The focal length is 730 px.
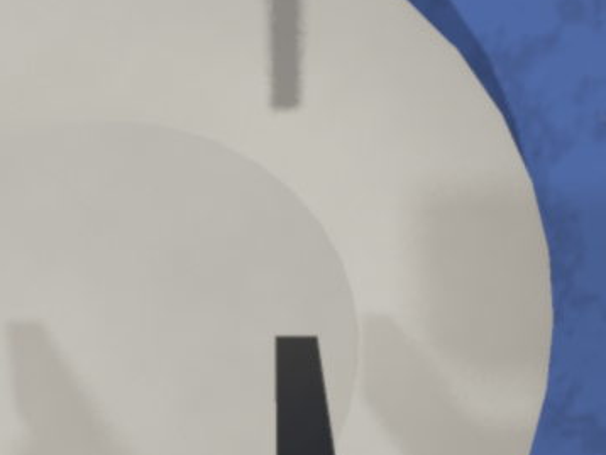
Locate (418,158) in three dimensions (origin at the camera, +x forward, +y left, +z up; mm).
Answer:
(170, -27, 16)

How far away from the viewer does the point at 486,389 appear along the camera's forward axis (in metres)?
0.19

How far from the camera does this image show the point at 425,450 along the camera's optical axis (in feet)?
0.65

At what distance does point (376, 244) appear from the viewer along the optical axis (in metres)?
0.18

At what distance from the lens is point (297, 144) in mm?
165

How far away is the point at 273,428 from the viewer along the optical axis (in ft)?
0.62

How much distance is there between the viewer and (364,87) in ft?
0.52

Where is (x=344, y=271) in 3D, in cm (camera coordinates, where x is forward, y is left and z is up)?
(18.2, -1.0, -1.1)

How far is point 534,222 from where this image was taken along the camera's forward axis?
0.586 ft

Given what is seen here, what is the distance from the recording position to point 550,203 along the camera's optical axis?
0.20m
